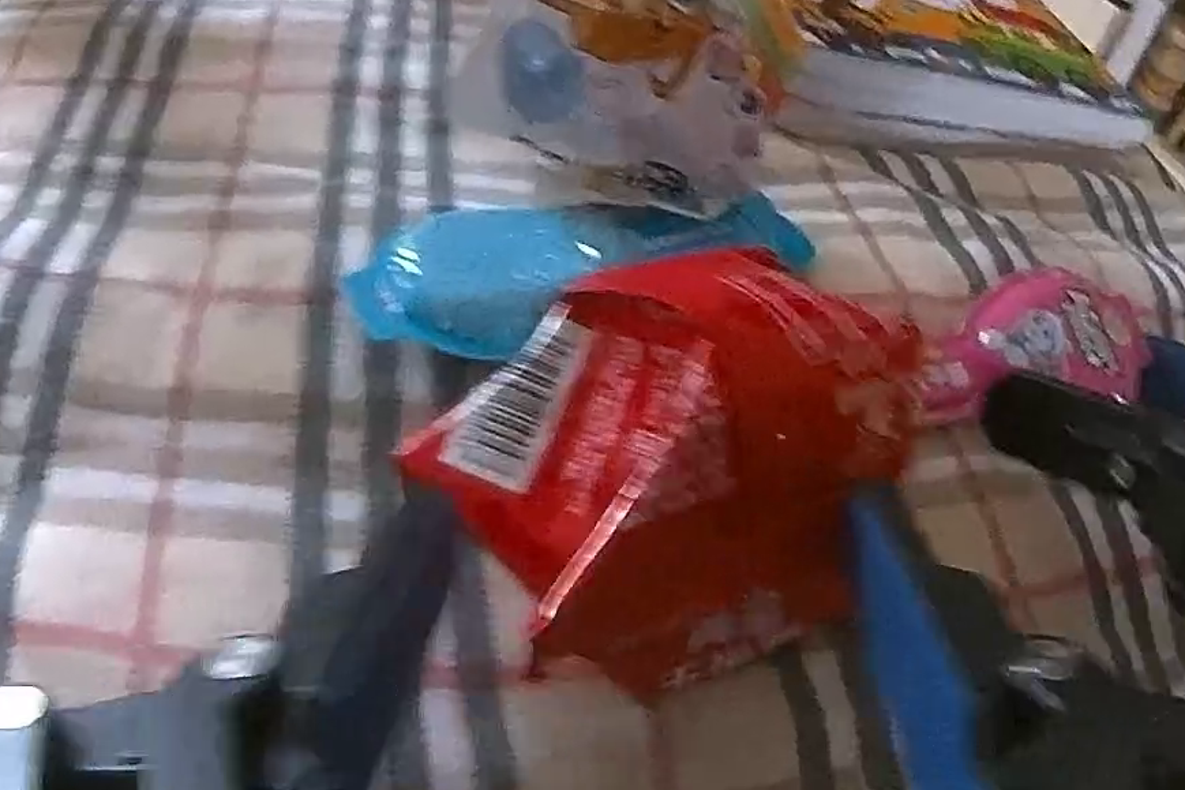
If you stuck a marker halfway between the snack wrapper @ [655, 467] and the pink package @ [1049, 325], which side of the marker would the pink package @ [1049, 325] be on, right or left?
right
Which way would a fan aimed from the thick book @ [889, 23] at the snack wrapper @ [655, 467] push the air, right or left as seen by the camera?
left
Suppose a fan blew on the thick book @ [889, 23] from the side that faces the centre of the picture. Which way would it get pushed, right or left?
right
Would `dist(the snack wrapper @ [655, 467]) > dist(the pink package @ [1049, 325])` evaluate to true, with dist measured from the camera?
no
